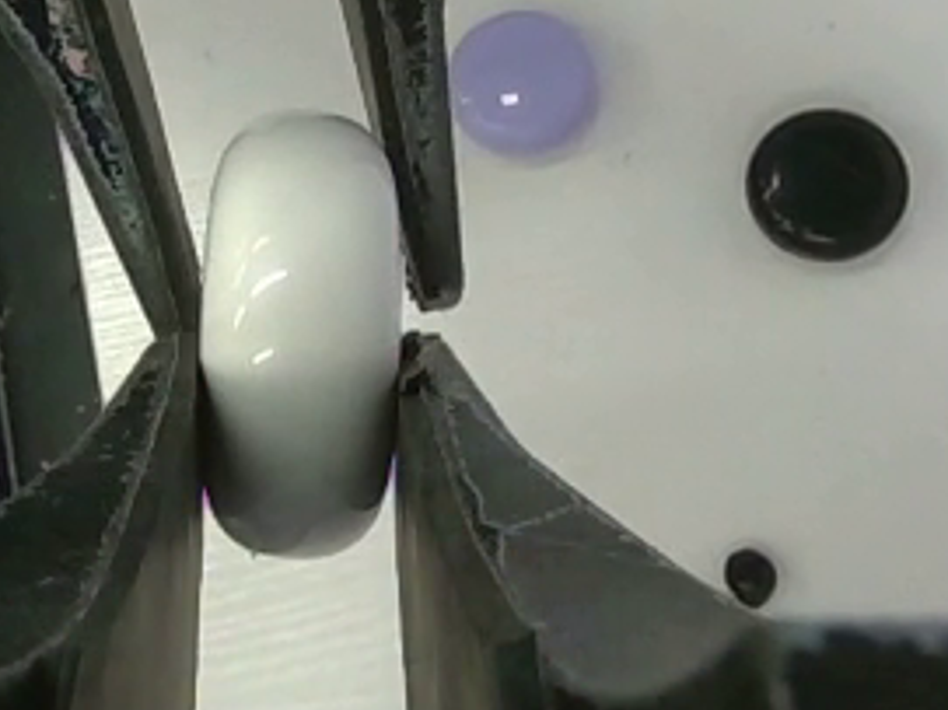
How wide should I open the fingers to get around the white earbud (centimetres)? Digits only.
1.9
How far from the camera would you say the white earbud is (centimetres)? Digits only.
13.4
What's your best estimate of how long the white earbud is (centimetres)? Digits only.
4.5
